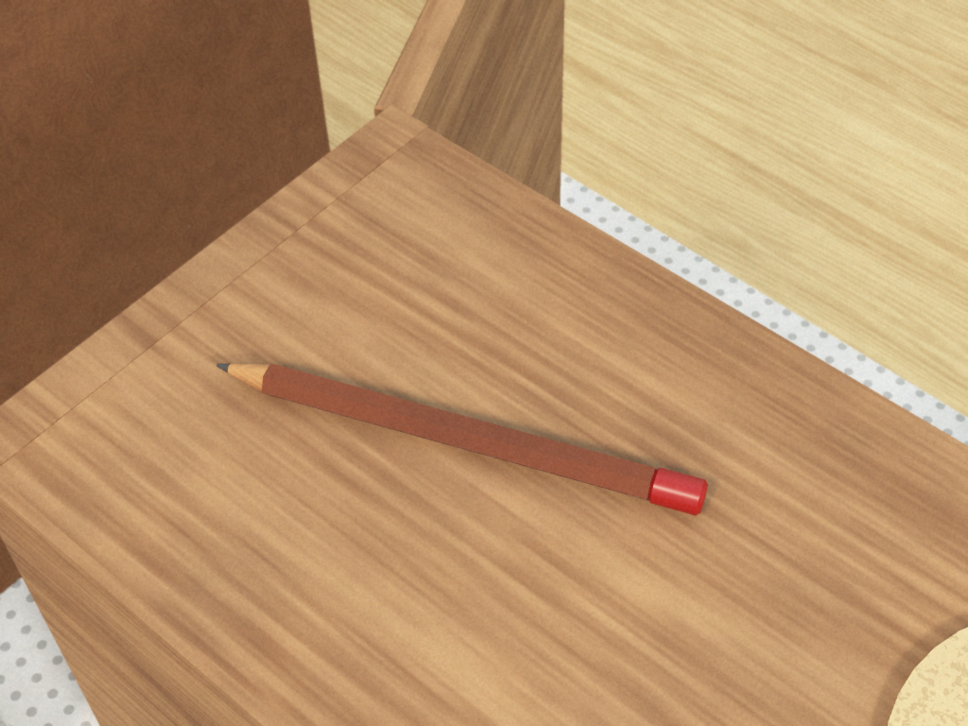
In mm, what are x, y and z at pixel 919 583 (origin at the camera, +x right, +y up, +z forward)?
(116, -59, 401)

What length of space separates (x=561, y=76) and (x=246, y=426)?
0.396 m

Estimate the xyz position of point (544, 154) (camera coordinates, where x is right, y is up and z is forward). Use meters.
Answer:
(0.031, 0.108, 0.777)

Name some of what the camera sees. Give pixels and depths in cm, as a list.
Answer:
- pencil (477, 436): 42.3 cm

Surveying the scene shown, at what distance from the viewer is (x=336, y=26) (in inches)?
80.57

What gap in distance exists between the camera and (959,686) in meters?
0.378

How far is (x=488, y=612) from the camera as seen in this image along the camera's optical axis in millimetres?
399

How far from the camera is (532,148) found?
0.744 metres

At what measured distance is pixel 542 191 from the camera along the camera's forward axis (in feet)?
2.603

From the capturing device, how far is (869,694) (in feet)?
1.253

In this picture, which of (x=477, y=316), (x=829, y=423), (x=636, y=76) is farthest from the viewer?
(x=636, y=76)

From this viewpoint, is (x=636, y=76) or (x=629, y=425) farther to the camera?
(x=636, y=76)

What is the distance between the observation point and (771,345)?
453 millimetres

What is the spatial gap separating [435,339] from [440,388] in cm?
1.9

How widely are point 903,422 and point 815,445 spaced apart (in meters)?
0.027

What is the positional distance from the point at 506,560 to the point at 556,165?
442 mm

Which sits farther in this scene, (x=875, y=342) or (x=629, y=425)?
(x=875, y=342)

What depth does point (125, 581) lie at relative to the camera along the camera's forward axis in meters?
0.408
